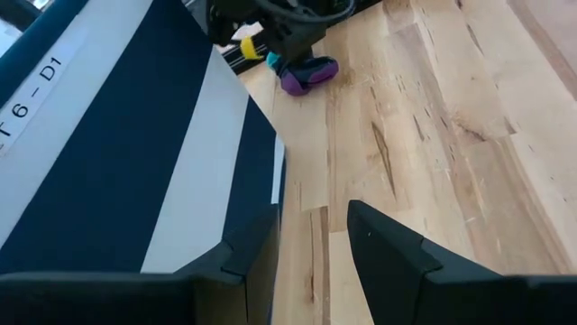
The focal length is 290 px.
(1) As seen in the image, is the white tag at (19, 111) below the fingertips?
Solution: no
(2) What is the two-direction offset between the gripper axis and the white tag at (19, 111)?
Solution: 126 mm to the left / 35 mm up
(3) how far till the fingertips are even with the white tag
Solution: 27 mm
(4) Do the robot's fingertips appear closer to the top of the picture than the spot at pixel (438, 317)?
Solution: yes
